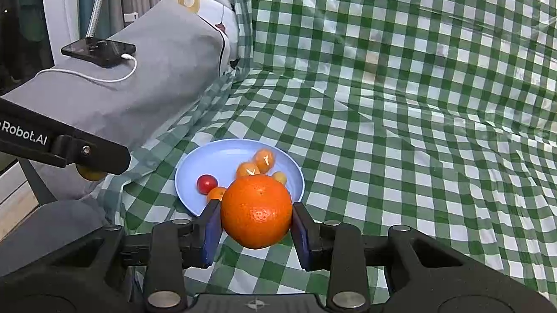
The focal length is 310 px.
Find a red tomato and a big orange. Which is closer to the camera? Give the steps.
Red tomato: at (207, 182), depth ≈ 46.4 cm
Big orange: at (256, 206), depth ≈ 12.8 cm
Compare the depths: 12.8 < 46.4
Answer: big orange
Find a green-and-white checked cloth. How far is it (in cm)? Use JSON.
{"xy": [423, 78], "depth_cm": 73.3}
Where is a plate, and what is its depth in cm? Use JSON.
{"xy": [218, 159], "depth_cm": 53.6}
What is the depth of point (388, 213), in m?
0.455
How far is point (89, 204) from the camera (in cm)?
40.0
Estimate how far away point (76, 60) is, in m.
0.485
